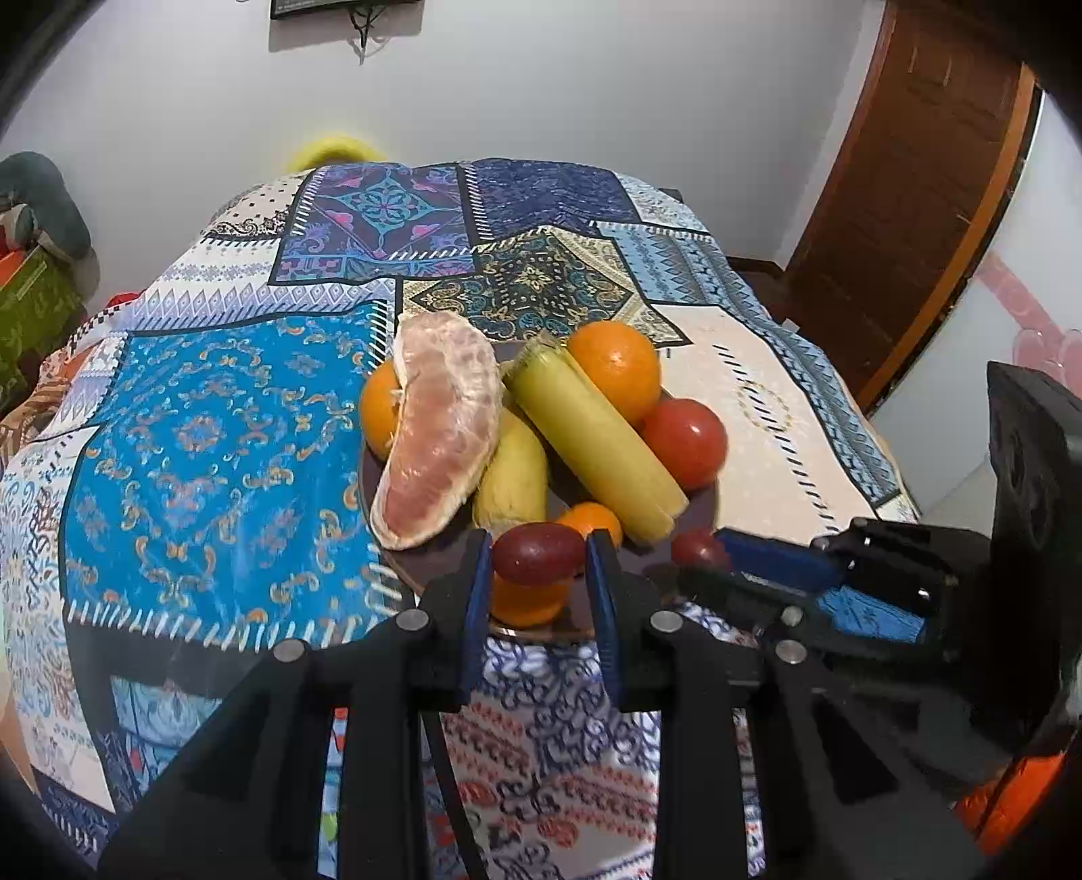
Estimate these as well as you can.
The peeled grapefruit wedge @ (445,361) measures 4.3 centimetres across.
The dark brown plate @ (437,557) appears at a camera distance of 18.1 centimetres.
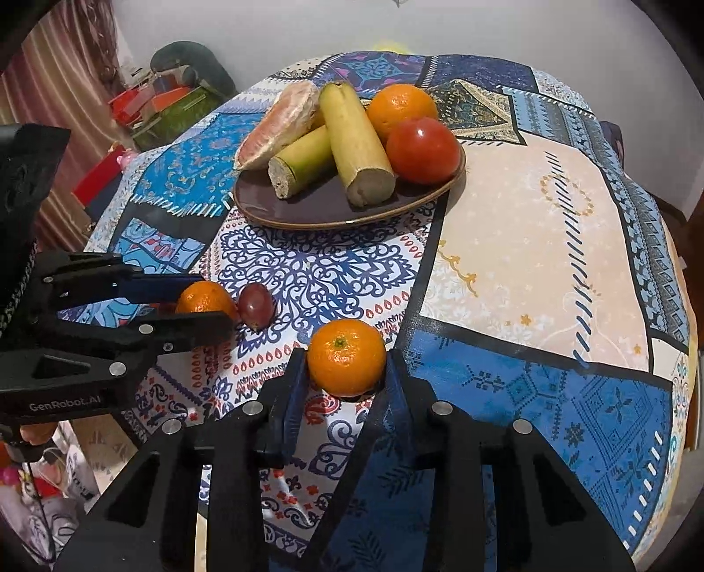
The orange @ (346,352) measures 3.3 centimetres across.
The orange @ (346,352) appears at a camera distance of 10.5 centimetres.
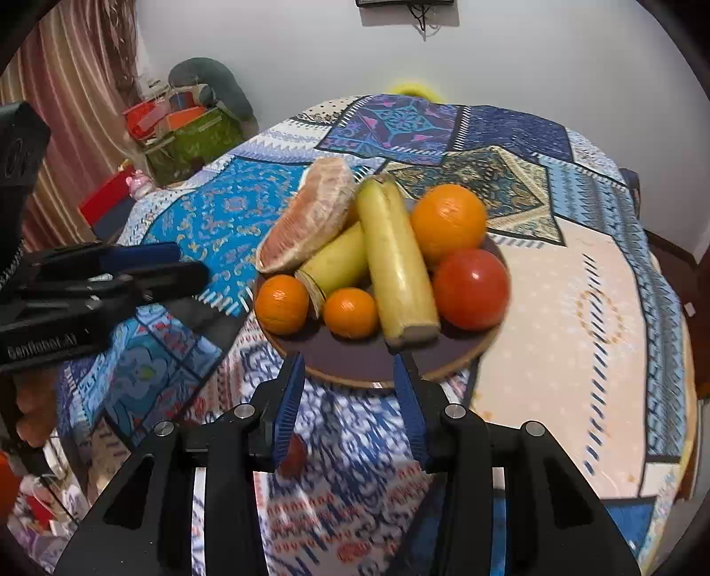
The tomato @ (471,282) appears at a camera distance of 13.8 centimetres.
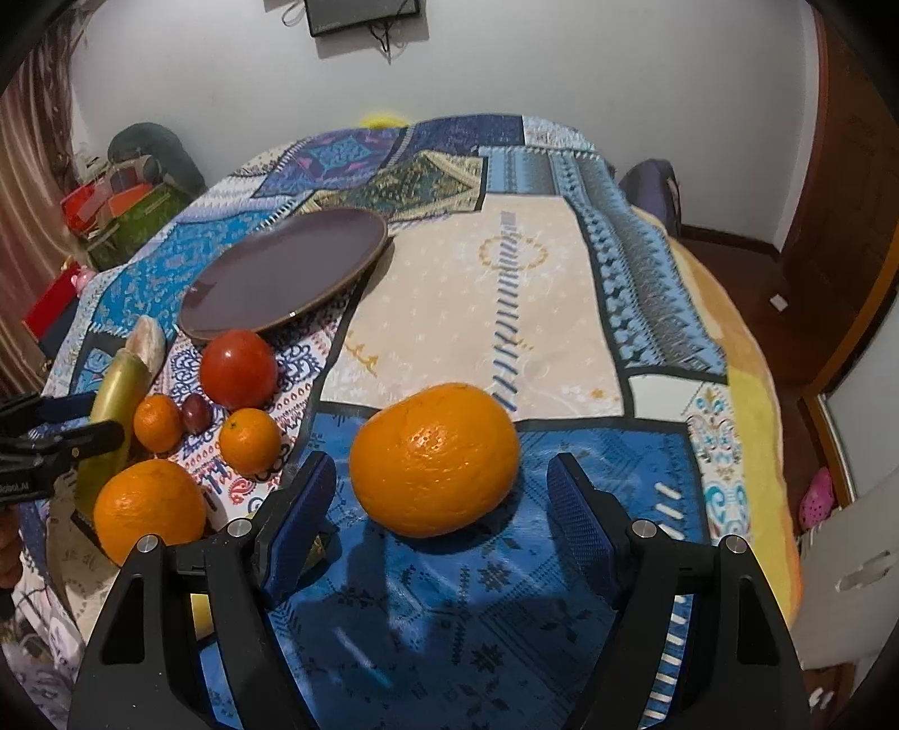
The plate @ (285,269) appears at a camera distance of 27.3 centimetres.
